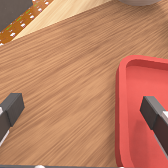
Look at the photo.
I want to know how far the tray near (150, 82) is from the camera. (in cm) 15.0 cm
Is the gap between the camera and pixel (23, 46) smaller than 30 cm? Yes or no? yes
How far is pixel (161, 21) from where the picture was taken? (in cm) 23.1 cm
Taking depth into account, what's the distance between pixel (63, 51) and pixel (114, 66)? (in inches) 2.7 in
